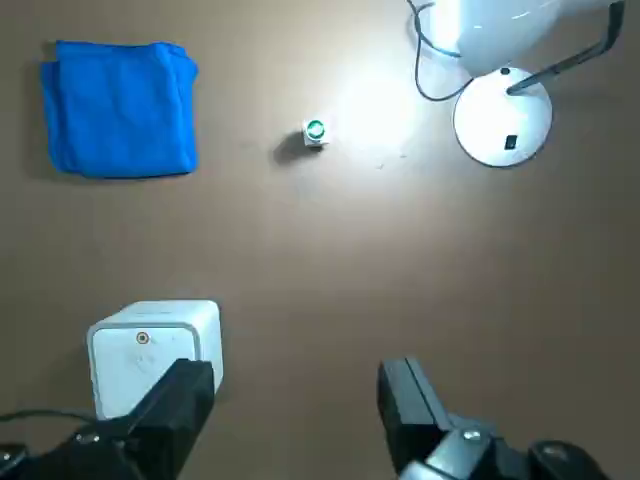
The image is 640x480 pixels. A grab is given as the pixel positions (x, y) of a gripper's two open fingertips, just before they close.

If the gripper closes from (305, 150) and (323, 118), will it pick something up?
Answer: Yes

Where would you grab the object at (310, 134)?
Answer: [[296, 136], [335, 129]]

